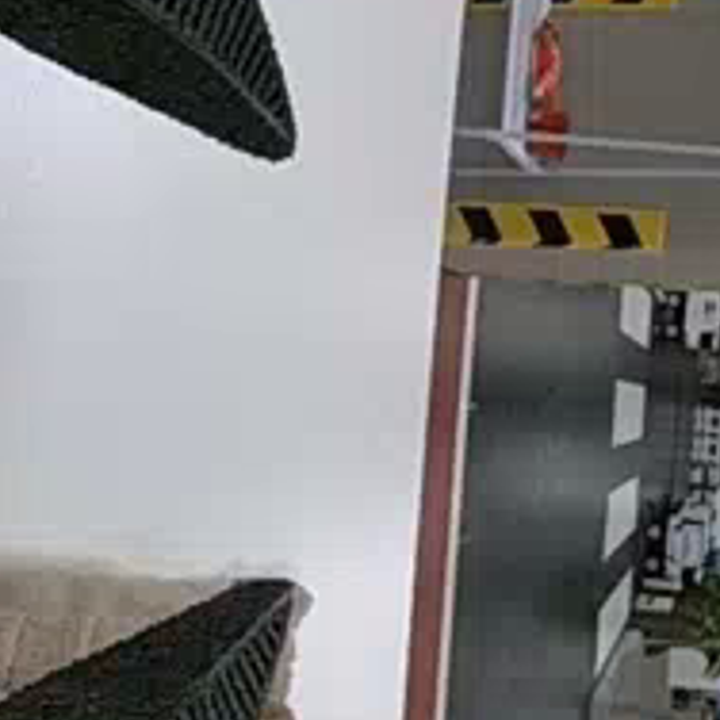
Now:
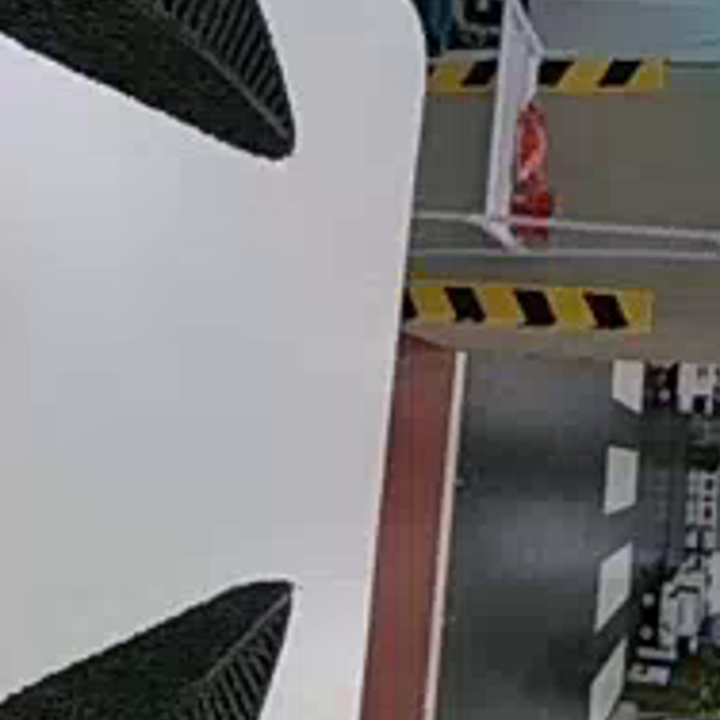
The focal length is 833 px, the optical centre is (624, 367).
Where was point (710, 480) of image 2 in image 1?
[716, 417]
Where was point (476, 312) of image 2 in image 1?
[492, 233]
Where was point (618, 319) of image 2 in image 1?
[632, 240]
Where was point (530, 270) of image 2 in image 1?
[545, 190]
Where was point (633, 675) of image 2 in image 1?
[639, 605]
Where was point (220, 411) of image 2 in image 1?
[304, 235]
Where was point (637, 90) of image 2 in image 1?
[652, 7]
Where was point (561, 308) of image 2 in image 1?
[575, 228]
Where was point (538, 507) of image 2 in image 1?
[548, 436]
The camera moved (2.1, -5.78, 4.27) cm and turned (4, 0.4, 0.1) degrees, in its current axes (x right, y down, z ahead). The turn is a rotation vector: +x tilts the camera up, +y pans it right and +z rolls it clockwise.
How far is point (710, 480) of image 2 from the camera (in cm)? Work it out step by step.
In image 1: (716, 417)
Lens distortion: small
Without the rotation = (716, 417) rotated by (-4, -0.4, -0.1) degrees = (711, 475)
Parallax in y = 475 − 480 = -5 px, too small to triangulate
Depth ≈ 1268.9 cm
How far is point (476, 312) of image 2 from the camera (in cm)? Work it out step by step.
In image 1: (492, 233)
Lens distortion: small
Without the rotation = (492, 233) rotated by (-4, -0.4, -0.1) degrees = (487, 292)
Parallax in y = 292 − 312 = -20 px
Pixels from centre = 292 − 367 = -75 px
Depth = (focal length × move down − pixels from centre × move ahead) ÷ parallax = (833 × (-5.78) − (-75) × 4.27) ÷ (-20) = (-4814.74 − (-320.25)) ÷ (-20) = -4494.49 ÷ (-20) = 224.7 cm
